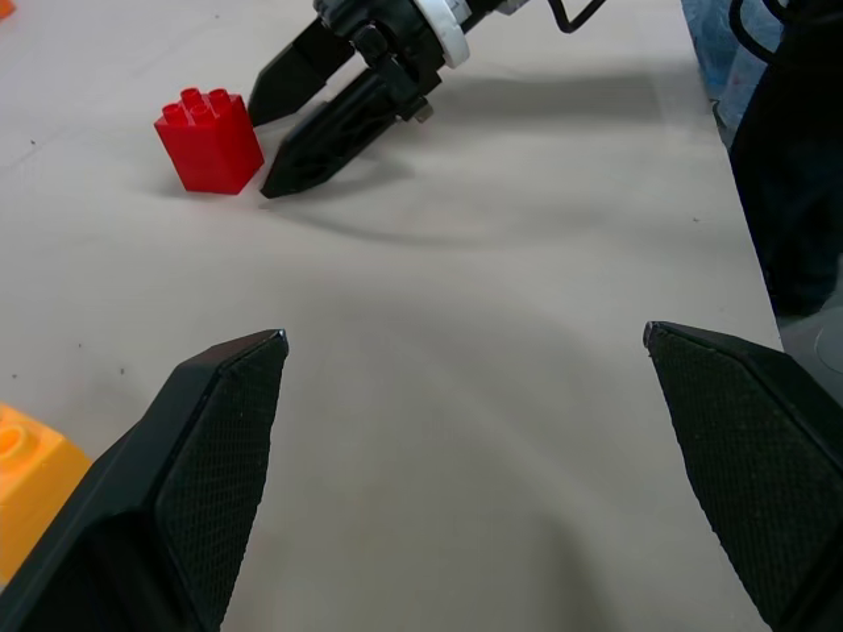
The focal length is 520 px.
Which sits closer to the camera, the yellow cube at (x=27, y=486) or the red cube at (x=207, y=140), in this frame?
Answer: yellow cube
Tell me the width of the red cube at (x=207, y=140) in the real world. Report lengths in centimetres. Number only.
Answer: 4.3
